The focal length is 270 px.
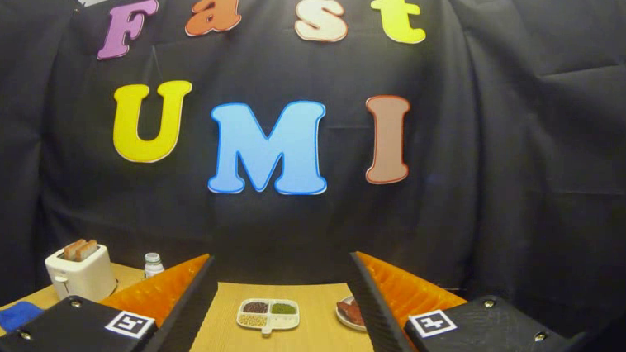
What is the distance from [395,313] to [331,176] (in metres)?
0.621

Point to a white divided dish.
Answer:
(267, 316)

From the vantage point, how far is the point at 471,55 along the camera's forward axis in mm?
673

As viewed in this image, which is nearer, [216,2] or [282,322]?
[282,322]

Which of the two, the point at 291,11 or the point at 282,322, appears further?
the point at 291,11

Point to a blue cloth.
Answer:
[17, 316]

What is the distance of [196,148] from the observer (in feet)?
2.238

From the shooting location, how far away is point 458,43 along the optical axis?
2.218 ft

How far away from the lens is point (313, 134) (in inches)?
27.22

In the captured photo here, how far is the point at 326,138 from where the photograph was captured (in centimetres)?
70.2

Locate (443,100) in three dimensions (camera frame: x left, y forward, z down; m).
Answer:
(-0.387, 0.701, -0.242)

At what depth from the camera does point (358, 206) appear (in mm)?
729

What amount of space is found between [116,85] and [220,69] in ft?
1.199

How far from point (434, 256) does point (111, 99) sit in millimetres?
1157

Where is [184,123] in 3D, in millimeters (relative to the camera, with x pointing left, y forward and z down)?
(354, 675, -162)

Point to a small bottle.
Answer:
(154, 265)

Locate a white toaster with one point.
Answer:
(80, 271)

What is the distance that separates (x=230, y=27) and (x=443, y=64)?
0.666 m

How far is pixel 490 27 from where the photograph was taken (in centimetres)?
58.9

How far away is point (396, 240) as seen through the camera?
2.465 feet
